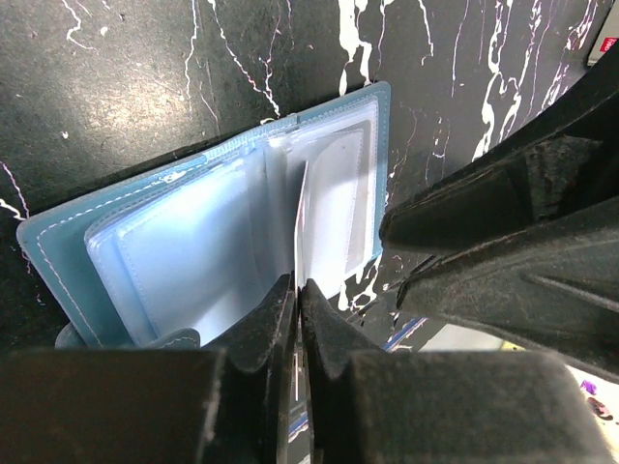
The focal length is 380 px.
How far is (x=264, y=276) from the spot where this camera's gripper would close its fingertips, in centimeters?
2.1

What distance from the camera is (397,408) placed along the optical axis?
31mm

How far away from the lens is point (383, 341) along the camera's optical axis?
320mm

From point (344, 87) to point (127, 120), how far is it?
0.093m

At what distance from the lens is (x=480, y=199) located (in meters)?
0.133

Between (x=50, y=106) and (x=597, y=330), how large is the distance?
169mm

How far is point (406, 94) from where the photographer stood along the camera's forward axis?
196mm

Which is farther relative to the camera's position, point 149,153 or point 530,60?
point 530,60

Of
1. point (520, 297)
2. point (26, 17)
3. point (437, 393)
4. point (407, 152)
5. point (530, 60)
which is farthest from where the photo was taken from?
point (530, 60)

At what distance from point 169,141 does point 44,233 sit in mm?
45

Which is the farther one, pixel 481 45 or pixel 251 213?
pixel 481 45

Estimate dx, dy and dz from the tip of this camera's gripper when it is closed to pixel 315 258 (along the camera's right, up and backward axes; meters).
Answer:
(0.008, 0.007, -0.036)

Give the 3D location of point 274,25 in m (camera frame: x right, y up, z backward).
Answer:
(-0.010, 0.072, -0.130)

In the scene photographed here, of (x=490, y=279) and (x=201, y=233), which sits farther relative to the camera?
(x=201, y=233)

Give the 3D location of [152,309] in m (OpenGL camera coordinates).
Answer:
(-0.048, -0.024, -0.120)

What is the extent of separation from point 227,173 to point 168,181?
2.1cm

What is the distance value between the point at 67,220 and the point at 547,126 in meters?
0.153

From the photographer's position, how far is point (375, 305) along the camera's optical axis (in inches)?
10.97

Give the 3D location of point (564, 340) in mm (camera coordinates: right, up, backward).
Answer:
(80, -33, -115)

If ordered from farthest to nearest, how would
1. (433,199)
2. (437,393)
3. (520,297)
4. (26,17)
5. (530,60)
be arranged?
1. (530,60)
2. (433,199)
3. (520,297)
4. (26,17)
5. (437,393)

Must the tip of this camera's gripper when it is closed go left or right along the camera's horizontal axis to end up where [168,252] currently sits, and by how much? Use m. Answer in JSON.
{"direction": "left", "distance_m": 0.040}

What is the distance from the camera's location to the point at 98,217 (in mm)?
108

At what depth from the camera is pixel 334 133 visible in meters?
0.163

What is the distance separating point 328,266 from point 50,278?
12.3 centimetres

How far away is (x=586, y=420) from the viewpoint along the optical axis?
0.098 feet

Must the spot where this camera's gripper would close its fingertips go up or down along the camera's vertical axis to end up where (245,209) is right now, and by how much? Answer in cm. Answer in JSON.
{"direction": "up", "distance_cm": 2.8}

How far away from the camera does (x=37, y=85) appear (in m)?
0.094
